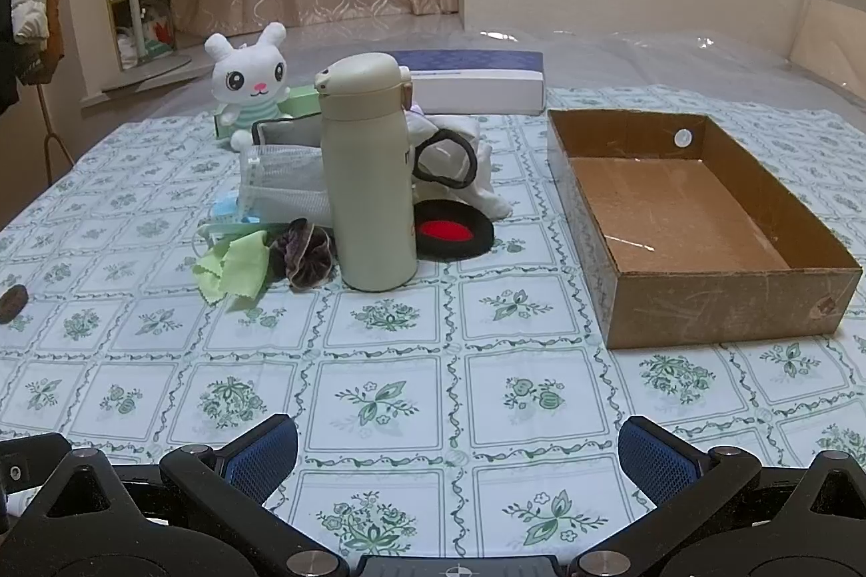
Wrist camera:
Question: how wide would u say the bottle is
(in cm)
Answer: 6.4 cm.

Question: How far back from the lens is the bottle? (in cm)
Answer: 31.3 cm.

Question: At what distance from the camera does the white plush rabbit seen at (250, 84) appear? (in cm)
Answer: 63.1 cm.

